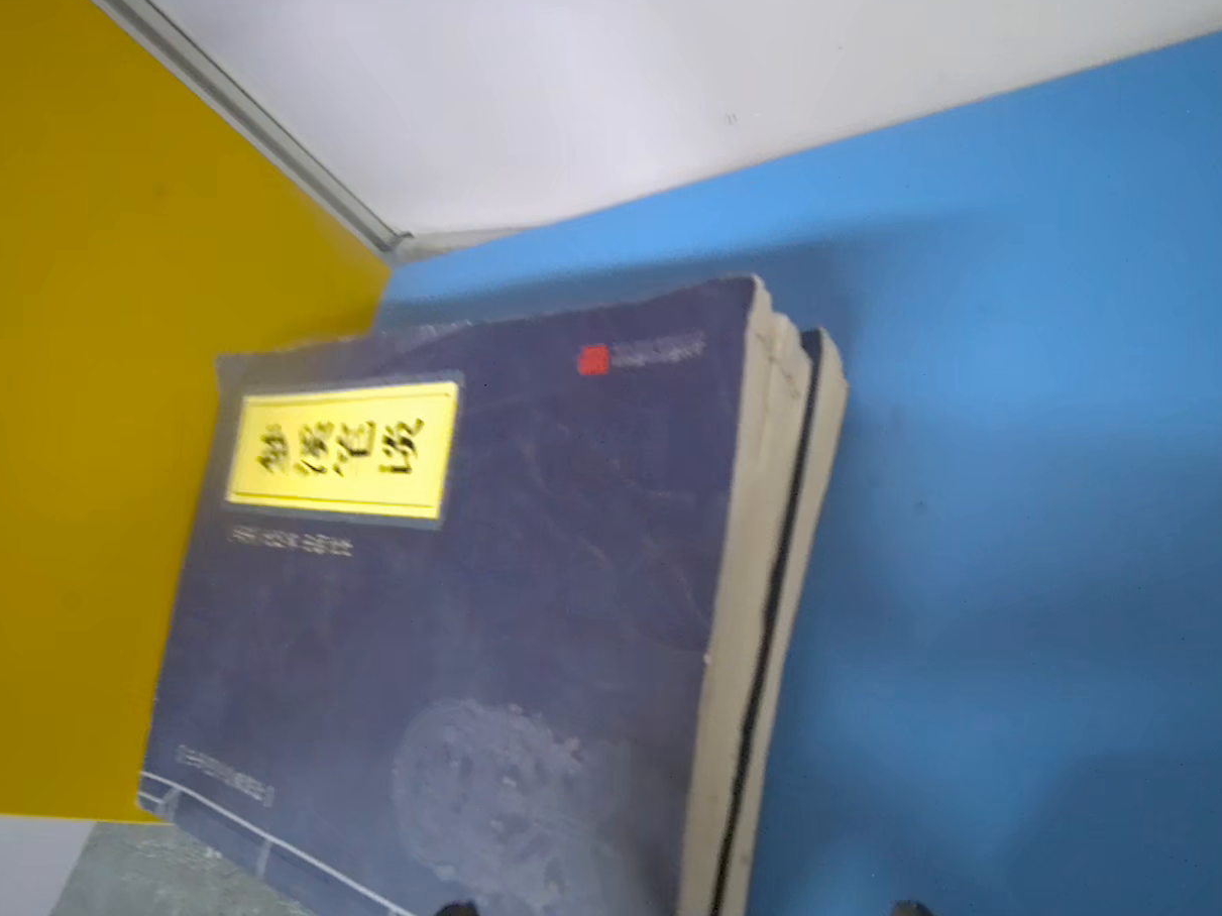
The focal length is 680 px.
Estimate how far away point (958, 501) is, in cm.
13.4
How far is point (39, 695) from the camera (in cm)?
18.0
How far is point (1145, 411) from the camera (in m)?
0.123
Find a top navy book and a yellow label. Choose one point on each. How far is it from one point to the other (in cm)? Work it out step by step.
Top navy book: at (423, 721), depth ≈ 14.1 cm
Yellow label: at (342, 453), depth ≈ 17.4 cm
Gap in the image plane ≈ 6.6 cm
Depth gap = 17.4 − 14.1 = 3.3 cm
Distance = √(gap in the image plane² + depth gap²) = √(6.6² + 3.3²) = 7.4 cm
